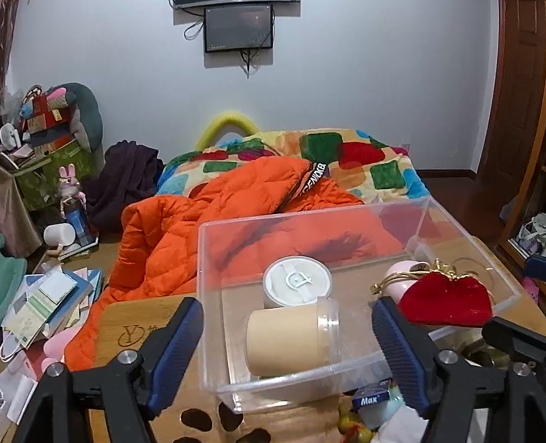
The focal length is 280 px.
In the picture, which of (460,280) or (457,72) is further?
(457,72)

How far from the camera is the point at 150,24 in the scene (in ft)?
4.050

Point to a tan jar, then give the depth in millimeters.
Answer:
(289, 343), 169 millimeters

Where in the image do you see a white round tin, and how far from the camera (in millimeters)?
[297, 283], 245 millimeters

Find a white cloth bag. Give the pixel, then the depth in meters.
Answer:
[397,442], 0.117 meters

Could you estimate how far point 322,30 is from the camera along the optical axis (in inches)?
55.48

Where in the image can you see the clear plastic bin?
[217,298]

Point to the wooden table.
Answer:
(140, 334)

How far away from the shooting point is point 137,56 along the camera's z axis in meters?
1.329

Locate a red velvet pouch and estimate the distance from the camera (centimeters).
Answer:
(447, 298), 18.4 centimeters

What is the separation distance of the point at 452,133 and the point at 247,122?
5.583ft

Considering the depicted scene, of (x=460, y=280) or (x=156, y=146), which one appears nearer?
(x=460, y=280)

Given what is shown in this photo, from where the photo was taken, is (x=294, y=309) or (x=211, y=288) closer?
(x=294, y=309)

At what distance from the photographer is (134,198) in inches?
32.63

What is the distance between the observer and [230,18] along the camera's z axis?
1254 millimetres

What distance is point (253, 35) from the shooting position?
4.378 feet

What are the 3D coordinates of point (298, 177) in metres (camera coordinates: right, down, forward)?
(0.040, -0.071, 0.440)

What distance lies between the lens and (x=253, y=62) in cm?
148.7

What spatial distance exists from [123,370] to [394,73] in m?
2.081

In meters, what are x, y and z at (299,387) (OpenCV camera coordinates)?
(0.016, 0.107, 0.154)

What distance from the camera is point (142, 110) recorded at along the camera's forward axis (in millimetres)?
1525

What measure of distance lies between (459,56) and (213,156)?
205.3 cm

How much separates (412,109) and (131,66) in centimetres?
197.2
